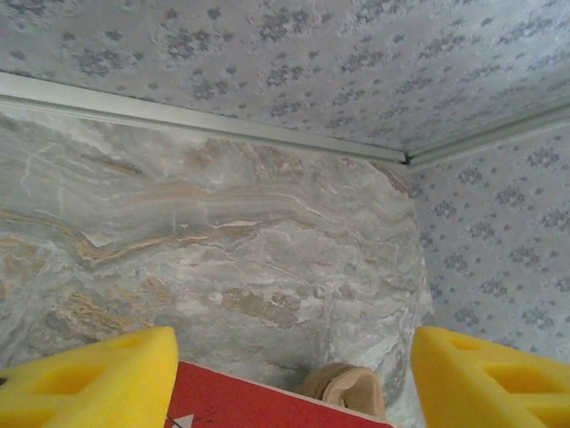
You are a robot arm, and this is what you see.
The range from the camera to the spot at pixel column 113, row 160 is 35 cm.
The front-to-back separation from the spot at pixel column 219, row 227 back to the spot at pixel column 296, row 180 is 10 cm.
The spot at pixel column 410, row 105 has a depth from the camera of 53 cm.
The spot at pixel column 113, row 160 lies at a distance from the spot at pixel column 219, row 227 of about 13 cm.
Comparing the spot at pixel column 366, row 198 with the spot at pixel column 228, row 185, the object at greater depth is the spot at pixel column 366, row 198.
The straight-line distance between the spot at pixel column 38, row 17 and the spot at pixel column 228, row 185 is 24 cm.
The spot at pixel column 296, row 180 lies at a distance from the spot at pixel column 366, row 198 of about 17 cm.
